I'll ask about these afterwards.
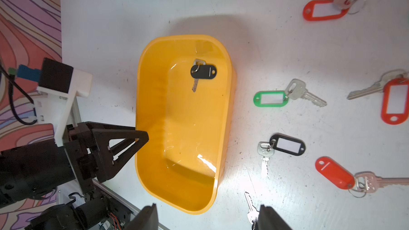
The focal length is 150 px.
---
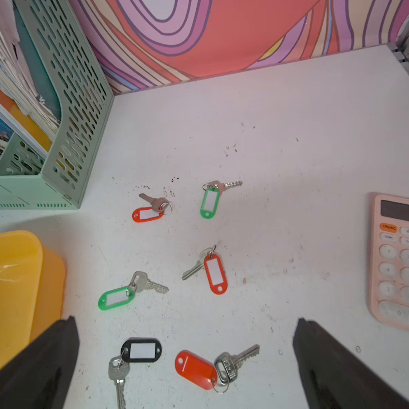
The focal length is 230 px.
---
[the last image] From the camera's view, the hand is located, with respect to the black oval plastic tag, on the right.
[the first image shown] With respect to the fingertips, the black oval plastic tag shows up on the right side of the frame.
